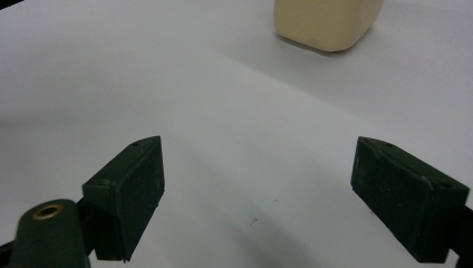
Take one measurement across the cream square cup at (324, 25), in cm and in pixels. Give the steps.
True size ≈ 8.6 cm
Endpoints: (276, 25), (372, 25)
Apparent size = 372 - 276 = 96 px
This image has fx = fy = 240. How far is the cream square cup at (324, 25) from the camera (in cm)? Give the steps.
Depth = focal length · true size / apparent size = 240 · 8.6 / 96 = 21.5 cm
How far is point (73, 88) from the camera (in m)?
0.24
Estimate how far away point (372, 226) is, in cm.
13.4
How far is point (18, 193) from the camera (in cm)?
17.5
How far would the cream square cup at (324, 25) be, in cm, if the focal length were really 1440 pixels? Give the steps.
Depth = focal length · true size / apparent size = 1440 · 8.6 / 96 = 129.0 cm
